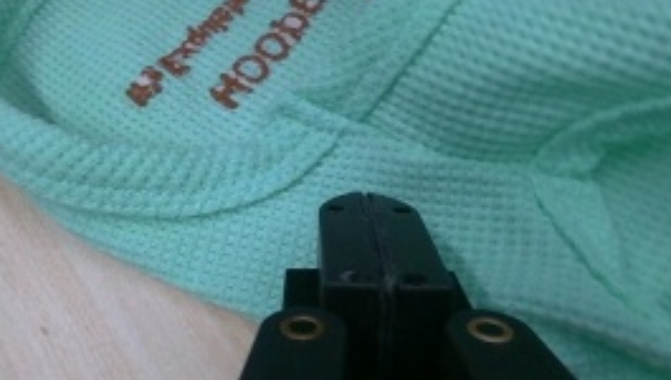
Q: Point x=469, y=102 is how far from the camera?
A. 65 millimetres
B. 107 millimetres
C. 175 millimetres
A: B
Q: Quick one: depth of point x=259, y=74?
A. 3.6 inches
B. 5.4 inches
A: B
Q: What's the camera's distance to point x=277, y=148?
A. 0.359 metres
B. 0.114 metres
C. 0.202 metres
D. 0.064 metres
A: B
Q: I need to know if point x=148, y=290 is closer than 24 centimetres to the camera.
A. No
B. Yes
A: B
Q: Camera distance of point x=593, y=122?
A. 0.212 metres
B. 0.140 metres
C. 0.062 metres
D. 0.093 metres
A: D
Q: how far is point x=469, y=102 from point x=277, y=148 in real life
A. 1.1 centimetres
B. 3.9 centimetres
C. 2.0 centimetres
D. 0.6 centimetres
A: B
